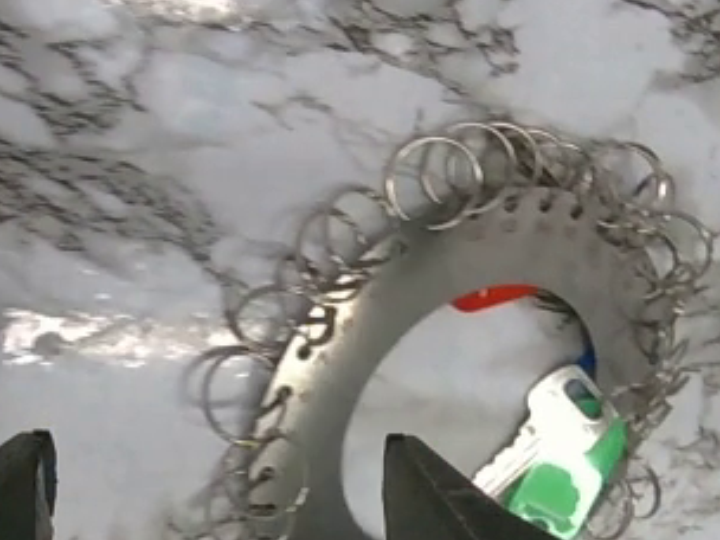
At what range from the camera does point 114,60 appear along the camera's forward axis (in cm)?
18.7

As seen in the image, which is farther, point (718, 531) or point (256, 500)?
point (718, 531)

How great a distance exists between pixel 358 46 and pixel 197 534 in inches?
5.01

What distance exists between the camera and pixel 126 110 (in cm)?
19.2

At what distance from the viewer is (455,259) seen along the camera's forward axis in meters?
0.242

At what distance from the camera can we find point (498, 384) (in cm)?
27.6

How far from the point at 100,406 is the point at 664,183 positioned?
0.176 metres

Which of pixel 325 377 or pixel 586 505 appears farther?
pixel 586 505

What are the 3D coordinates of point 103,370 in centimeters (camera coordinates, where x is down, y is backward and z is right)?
(2.3, -20.6, -5.9)

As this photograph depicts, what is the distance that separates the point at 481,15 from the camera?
0.762 feet

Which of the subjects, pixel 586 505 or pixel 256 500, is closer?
pixel 256 500

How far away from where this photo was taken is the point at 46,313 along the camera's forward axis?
0.195m

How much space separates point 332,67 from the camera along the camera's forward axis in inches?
8.45

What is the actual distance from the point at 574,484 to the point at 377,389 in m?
0.076

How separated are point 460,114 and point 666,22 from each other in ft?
0.229

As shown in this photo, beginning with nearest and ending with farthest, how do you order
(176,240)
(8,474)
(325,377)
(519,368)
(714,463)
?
(8,474) < (176,240) < (325,377) < (519,368) < (714,463)

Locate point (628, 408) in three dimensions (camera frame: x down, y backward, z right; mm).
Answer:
(43, -292, 82)

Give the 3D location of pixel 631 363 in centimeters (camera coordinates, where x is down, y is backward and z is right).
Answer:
(2.9, -29.0, 8.1)

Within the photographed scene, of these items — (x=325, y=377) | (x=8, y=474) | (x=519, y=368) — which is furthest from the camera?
(x=519, y=368)

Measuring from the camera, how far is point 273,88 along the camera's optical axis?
0.683 feet

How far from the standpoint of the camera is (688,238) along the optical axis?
29.7 cm

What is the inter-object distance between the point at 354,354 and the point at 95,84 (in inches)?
3.74

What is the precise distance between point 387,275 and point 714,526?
0.202 metres
